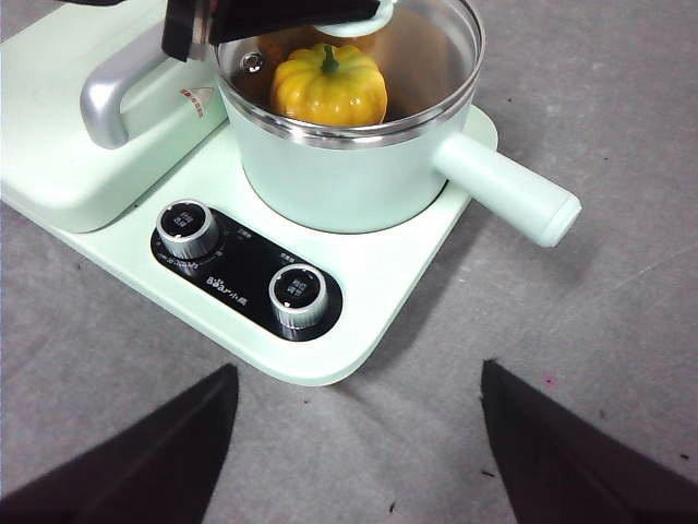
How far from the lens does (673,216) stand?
406 millimetres

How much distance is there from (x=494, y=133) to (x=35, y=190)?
312 mm

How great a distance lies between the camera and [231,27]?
0.800 feet

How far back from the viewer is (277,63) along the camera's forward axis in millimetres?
340

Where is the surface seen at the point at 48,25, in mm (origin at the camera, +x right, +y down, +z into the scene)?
(-238, -181, 379)

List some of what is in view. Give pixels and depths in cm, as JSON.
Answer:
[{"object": "steamer", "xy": [360, 164], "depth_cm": 26.6}, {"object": "yellow-orange pumpkin", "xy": [328, 90], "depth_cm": 32.2}]

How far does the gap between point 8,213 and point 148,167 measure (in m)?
0.155

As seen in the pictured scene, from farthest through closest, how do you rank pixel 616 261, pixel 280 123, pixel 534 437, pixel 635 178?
1. pixel 635 178
2. pixel 616 261
3. pixel 280 123
4. pixel 534 437

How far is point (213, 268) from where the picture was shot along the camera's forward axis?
30.7cm

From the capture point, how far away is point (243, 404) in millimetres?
319

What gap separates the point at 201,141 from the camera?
1.175 ft

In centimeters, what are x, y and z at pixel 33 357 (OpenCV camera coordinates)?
(-21.8, 6.5, 33.1)

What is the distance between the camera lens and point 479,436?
0.312m

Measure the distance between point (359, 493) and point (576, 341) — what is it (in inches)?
7.15

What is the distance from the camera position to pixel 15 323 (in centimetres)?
34.4

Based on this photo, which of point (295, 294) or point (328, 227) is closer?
point (295, 294)

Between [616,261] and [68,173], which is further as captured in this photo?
[616,261]

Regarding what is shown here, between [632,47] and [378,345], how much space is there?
16.97 inches
